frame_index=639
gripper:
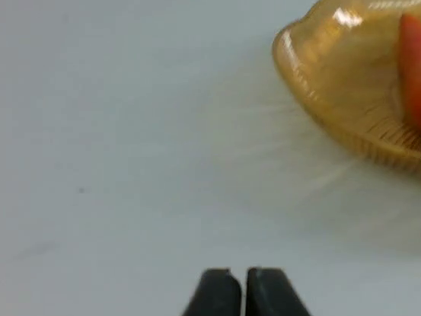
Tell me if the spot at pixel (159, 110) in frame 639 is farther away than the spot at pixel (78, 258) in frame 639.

Yes.

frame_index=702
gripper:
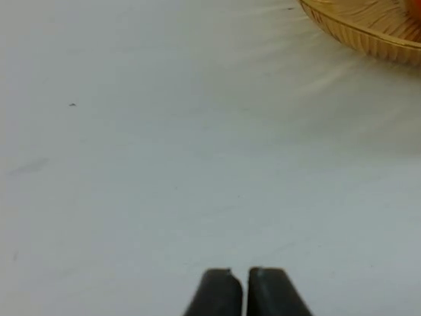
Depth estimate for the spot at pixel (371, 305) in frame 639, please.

11.6 in.

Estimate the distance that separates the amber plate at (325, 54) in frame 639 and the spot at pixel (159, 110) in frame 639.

4.4 in.

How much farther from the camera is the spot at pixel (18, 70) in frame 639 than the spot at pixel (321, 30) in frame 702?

4.3 in.

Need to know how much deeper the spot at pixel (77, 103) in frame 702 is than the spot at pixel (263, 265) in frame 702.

3.6 in.

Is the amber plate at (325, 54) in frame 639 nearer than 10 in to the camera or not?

No.

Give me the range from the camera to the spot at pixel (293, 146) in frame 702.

12.8 in.

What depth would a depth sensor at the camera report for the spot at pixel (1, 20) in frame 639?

22.7 in.

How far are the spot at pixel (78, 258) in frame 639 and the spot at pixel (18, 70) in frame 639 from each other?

8.5 in.

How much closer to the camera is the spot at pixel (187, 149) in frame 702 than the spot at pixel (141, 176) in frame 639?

2.1 in.

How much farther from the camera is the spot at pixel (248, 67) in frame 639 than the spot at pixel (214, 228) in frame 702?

7.4 in.

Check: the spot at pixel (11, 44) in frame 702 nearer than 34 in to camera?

Yes.

